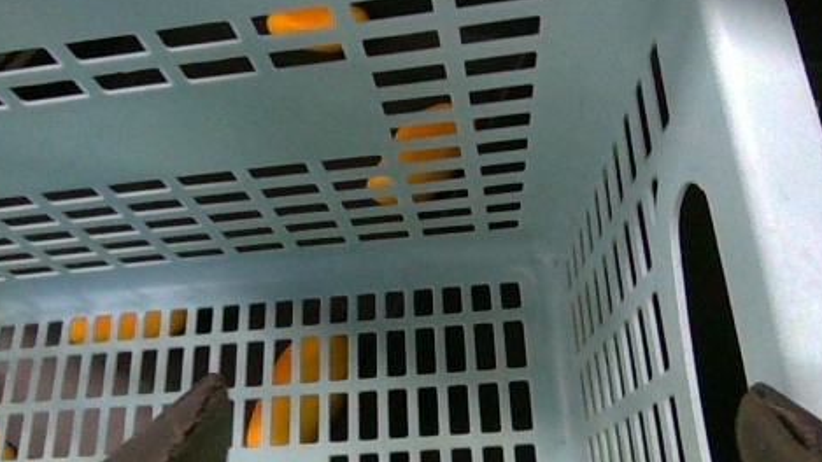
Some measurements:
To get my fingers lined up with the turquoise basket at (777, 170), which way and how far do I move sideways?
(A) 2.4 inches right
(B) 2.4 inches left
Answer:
A
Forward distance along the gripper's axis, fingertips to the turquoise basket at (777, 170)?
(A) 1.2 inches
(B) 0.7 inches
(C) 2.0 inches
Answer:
C
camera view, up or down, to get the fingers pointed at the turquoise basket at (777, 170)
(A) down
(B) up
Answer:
B
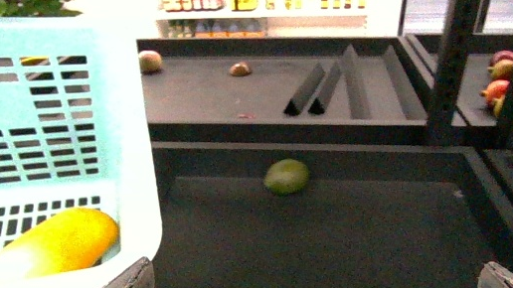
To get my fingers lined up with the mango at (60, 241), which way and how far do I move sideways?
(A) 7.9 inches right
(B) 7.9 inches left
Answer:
B
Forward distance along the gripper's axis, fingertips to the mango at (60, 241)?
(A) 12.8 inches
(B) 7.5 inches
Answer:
B
